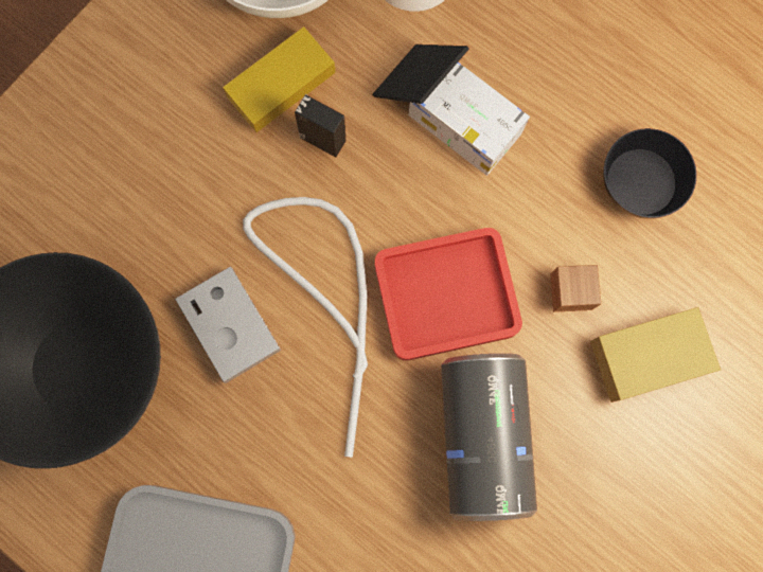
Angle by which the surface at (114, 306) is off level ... 49°
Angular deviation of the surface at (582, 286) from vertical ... 90°
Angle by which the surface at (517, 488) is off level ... 28°
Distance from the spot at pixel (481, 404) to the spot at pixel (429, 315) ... 0.102 m
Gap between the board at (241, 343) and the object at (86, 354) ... 0.034 m
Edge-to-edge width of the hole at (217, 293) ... 0.011 m
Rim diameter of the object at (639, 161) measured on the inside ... 0.074 m
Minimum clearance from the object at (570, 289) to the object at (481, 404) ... 0.052 m
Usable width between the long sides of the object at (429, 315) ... 0.079 m
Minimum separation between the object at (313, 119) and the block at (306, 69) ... 0.021 m
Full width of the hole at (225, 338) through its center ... 0.018 m
